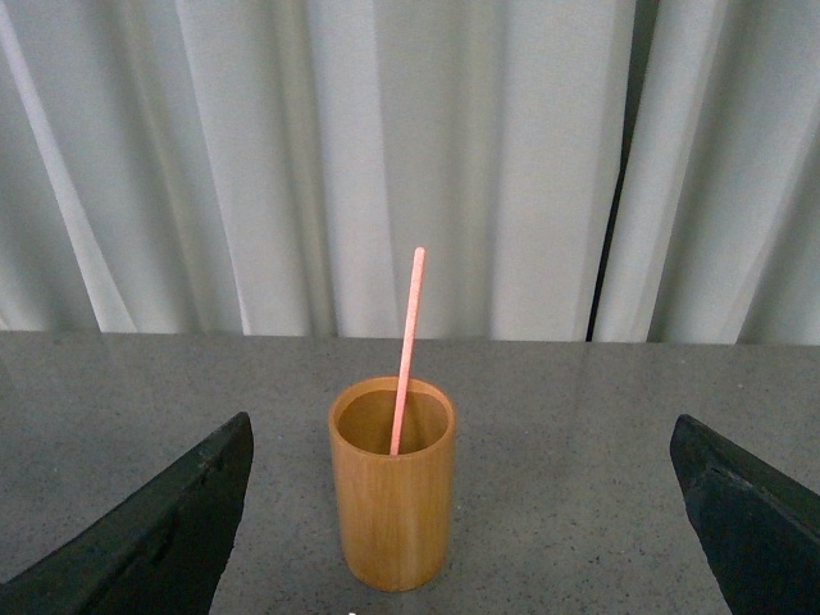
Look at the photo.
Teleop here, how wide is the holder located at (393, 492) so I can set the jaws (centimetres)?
About 7.4 cm.
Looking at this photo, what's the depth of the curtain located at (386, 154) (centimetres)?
About 52.2 cm.
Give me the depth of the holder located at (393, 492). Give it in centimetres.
About 30.5 cm.
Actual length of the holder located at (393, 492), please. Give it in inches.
About 5.8 in.
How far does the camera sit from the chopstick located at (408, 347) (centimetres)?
About 35.0 cm.
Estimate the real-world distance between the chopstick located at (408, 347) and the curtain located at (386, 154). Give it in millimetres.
About 255 mm.
